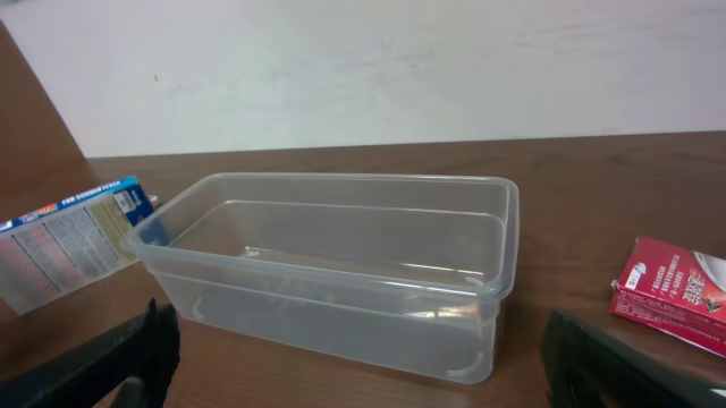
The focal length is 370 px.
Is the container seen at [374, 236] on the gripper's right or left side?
Right
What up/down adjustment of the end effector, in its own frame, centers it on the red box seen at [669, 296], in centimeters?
Down: 8.9 centimeters
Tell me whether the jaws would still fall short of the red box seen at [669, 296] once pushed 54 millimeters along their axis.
Yes
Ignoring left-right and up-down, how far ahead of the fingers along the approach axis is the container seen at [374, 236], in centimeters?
24.4 centimeters
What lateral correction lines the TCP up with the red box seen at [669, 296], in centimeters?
Right: 20.9 centimeters
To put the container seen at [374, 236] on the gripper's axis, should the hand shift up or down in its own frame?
Down
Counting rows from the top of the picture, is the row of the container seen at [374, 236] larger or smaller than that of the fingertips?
Smaller
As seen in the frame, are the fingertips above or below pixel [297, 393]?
Above
